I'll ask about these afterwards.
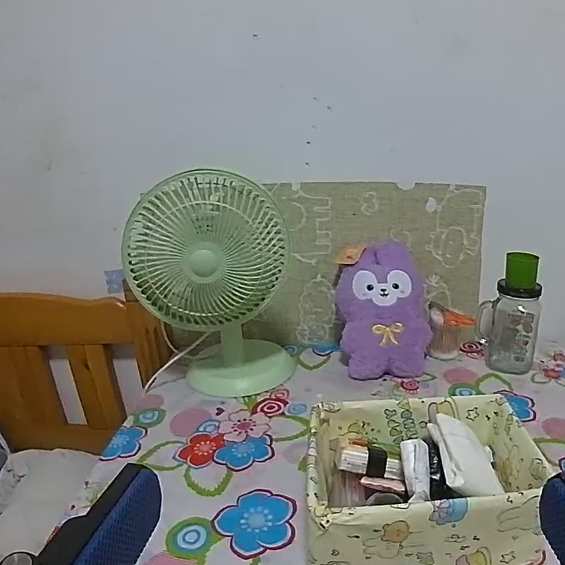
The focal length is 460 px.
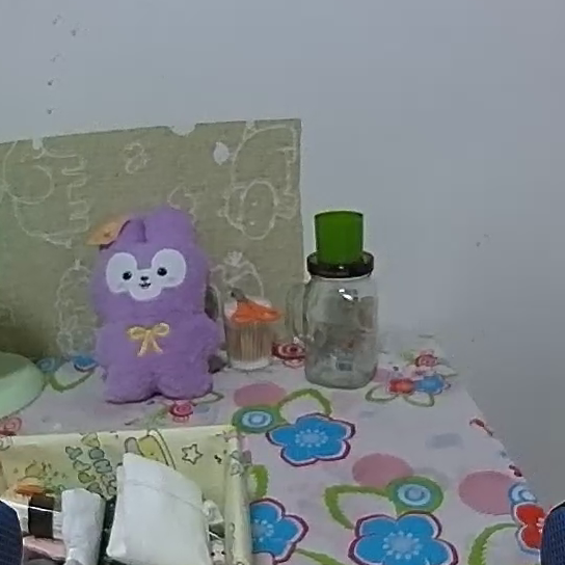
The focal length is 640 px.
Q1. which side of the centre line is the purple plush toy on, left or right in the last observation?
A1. Left.

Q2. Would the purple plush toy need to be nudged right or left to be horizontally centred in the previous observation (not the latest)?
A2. Left.

